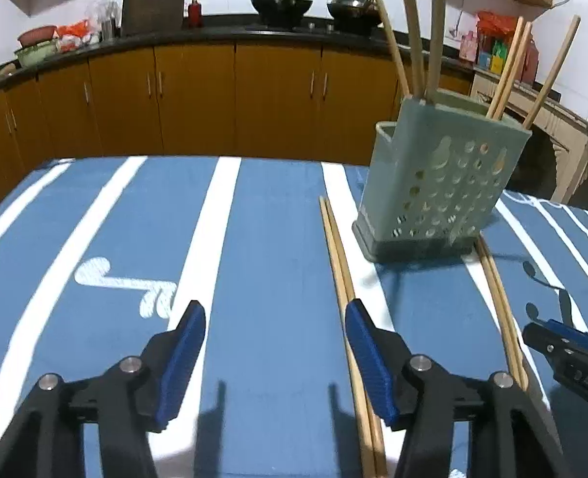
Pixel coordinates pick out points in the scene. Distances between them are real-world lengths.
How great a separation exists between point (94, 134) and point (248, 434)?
65.36 inches

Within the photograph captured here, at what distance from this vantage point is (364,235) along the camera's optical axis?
0.868ft

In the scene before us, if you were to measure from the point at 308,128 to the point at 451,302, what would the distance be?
1271mm

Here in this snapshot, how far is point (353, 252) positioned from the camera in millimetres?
261

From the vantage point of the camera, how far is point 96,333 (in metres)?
0.17

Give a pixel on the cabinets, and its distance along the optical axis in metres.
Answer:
(200, 92), 1.194 metres

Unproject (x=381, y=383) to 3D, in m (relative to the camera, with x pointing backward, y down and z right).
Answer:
(-0.075, 0.041, 0.025)

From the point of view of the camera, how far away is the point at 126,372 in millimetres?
66

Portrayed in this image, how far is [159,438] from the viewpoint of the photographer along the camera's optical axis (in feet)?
0.41

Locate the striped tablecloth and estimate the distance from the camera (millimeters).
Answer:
(268, 228), 274 millimeters

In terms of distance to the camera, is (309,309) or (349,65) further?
(349,65)

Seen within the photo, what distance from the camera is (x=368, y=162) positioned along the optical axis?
148.7 centimetres

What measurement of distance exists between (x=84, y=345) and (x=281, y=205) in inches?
8.75

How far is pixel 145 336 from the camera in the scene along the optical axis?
0.572 ft

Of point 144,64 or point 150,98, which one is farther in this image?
point 150,98

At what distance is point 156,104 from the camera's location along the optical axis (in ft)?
3.95

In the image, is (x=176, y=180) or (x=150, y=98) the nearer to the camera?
(x=176, y=180)

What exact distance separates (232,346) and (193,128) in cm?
135.6

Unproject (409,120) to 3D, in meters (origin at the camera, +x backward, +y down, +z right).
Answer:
(-0.171, -0.076, 0.075)
